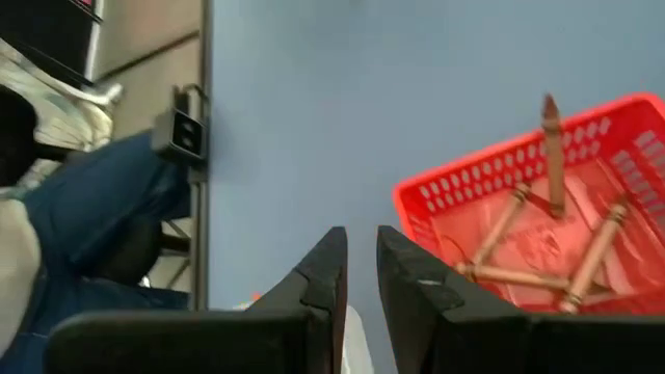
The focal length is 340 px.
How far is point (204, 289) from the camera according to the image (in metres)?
0.317

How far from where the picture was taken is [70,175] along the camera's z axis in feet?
2.147

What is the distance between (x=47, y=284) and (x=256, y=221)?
0.561 m

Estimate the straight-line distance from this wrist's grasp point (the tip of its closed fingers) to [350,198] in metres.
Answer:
0.184

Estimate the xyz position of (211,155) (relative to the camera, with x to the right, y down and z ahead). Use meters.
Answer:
(-0.131, -0.033, 0.374)

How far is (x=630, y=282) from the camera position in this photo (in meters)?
0.201

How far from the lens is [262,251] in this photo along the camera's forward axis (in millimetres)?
309

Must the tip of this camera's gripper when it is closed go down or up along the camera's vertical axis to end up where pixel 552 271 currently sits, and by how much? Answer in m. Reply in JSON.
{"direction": "down", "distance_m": 0.038}

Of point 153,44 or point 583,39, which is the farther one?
point 153,44

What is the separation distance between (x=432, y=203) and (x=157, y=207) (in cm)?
60.1

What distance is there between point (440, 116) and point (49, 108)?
76.91 inches

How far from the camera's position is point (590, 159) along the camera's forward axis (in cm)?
22.7

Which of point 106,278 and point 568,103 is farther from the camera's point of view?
point 106,278

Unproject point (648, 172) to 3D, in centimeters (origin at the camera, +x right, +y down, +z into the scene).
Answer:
(18.7, -0.7, 19.5)

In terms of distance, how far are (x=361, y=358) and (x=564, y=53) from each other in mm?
275

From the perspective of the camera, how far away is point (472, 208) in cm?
24.9

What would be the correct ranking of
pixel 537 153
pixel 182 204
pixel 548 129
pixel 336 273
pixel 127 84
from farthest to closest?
1. pixel 127 84
2. pixel 182 204
3. pixel 537 153
4. pixel 548 129
5. pixel 336 273

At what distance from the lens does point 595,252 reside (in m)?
0.202

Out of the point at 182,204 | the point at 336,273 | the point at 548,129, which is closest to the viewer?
the point at 336,273

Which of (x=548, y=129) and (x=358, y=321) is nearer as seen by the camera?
(x=548, y=129)

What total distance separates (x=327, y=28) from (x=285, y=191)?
18.7 centimetres

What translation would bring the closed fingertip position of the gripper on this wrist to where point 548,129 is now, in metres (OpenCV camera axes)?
(0.112, -0.050, 0.078)

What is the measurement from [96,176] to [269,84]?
471mm

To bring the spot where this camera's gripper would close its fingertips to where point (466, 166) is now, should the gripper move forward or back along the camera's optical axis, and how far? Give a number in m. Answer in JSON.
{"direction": "forward", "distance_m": 0.101}

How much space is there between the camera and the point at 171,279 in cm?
127.2

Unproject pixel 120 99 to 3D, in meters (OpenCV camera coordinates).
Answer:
(-1.185, -0.486, 1.896)

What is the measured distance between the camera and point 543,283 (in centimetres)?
20.7
